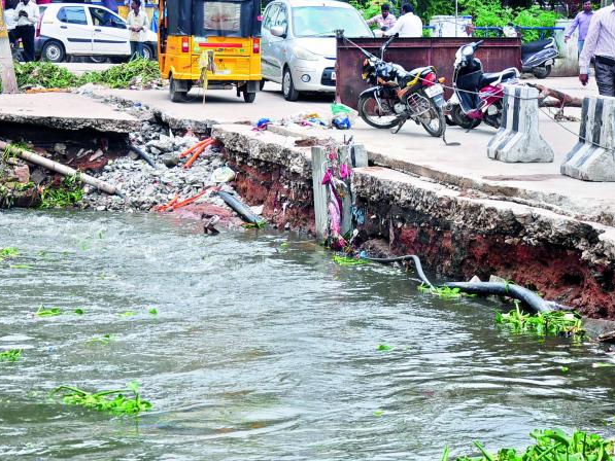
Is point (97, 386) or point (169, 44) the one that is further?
point (169, 44)

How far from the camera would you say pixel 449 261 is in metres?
9.27

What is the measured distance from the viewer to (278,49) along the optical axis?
19.9 metres

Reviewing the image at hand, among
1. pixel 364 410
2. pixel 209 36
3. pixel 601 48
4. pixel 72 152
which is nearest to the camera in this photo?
pixel 364 410

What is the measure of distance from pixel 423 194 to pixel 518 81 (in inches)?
196

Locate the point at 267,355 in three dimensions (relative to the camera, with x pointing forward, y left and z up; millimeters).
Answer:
(6930, 264, -821)

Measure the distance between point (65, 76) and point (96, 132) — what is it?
26.0 feet

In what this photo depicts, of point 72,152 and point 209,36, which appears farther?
point 209,36

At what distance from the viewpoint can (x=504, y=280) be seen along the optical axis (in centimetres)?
860

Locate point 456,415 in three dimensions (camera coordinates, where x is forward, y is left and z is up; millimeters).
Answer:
(5826, -821, -1017)

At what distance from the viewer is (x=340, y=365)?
6739 mm

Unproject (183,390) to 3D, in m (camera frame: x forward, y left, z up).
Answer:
(6.18, 0.72, -0.94)

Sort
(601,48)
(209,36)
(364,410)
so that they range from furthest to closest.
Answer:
1. (209,36)
2. (601,48)
3. (364,410)

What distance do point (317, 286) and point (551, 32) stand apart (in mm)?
21020

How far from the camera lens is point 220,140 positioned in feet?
47.1

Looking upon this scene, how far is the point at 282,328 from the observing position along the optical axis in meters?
7.62

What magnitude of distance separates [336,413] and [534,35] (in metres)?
24.2

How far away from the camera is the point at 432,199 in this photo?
30.9 ft

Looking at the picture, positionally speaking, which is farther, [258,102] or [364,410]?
[258,102]

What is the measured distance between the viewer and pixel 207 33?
18.1m

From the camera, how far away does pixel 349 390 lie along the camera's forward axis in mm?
6239

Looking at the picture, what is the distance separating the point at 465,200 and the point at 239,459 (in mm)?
4356

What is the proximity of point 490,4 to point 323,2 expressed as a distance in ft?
46.2
